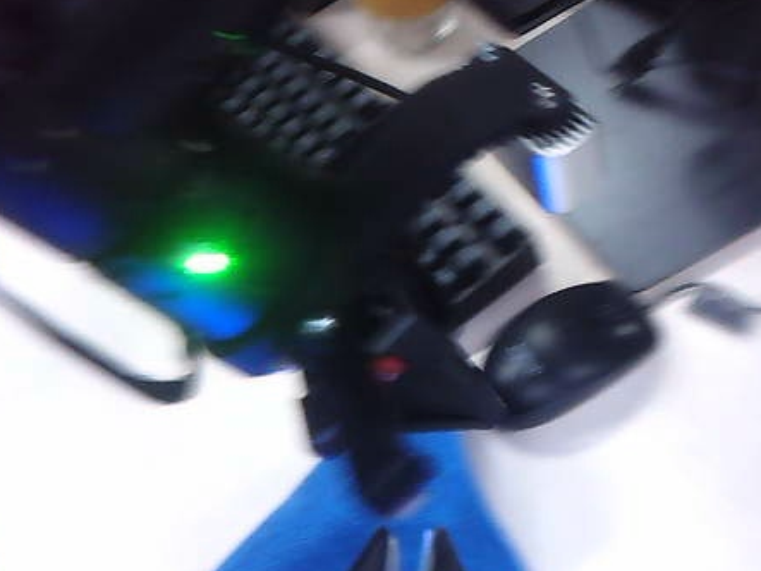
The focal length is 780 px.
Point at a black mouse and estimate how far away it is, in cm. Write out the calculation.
Position in the image: (578, 337)
Edge pixels: (531, 305), (589, 394)
Span in pixels = sqrt((589 - 531)^2 + (394 - 305)^2) = 106 px
Physical span ≈ 6.0 cm
Distance from the camera = focal length * physical span / span in pixels = 780 * 6.0 / 106 = 44.2 cm
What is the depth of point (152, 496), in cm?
43.2
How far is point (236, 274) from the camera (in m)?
0.206
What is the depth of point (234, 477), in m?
0.433
